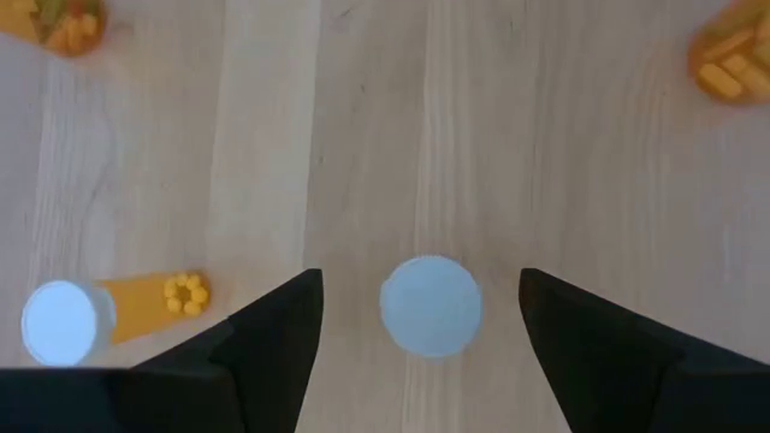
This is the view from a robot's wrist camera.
Query: How far is the small bottle located at [63, 24] from the tool's pointing line, up or down, in the wrist camera image, in centimetres? A rough figure will do.
Result: up by 8 cm
Query: Robot self-check: advance 5 cm in gripper direction; still short of the small bottle located at [63, 24]?
Result: yes
Query: Please report the left/right offset of the small bottle located at [63, 24] from the gripper. Give it in centimetres. A rough figure will do.
Result: left by 16 cm
